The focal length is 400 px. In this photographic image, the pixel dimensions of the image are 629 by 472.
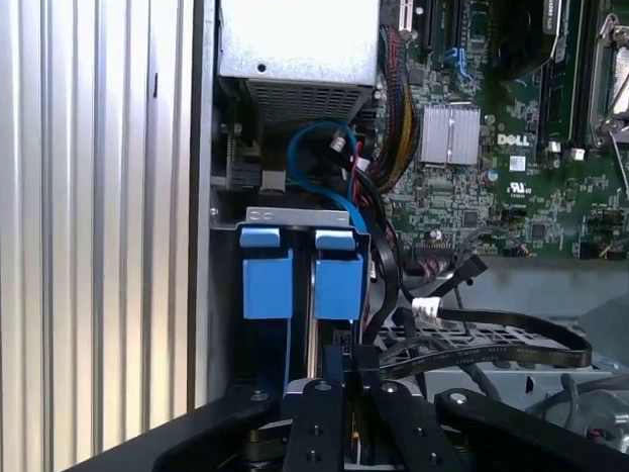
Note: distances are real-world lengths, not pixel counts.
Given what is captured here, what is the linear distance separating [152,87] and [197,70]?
0.622 ft

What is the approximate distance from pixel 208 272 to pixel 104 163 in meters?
0.208

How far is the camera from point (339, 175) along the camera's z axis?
0.239m

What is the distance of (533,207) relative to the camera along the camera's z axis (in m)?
0.315

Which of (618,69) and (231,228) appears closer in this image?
(231,228)

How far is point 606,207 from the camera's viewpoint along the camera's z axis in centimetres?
31.9

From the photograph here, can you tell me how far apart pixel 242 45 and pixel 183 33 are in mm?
193

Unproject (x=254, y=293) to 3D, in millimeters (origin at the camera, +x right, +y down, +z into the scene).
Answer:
(-25, 24, 170)

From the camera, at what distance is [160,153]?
315mm

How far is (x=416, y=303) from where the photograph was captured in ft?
0.963

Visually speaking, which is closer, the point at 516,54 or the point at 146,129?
the point at 516,54

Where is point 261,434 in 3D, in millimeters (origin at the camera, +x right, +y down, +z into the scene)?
(-14, 51, 102)

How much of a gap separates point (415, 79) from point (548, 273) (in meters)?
0.196

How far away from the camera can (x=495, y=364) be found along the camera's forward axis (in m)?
0.249

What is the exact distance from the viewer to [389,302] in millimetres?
209

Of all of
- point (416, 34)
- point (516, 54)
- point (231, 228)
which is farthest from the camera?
point (416, 34)

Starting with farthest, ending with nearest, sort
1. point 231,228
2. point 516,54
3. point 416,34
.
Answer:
point 416,34
point 516,54
point 231,228

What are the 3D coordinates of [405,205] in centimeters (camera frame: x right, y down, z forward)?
(7.0, -2.3, 30.8)

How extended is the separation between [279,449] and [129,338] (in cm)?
26.3

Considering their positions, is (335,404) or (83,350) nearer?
(335,404)

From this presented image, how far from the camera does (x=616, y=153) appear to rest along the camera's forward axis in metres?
0.306

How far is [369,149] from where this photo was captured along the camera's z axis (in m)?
0.278

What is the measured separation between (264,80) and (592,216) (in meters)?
0.298
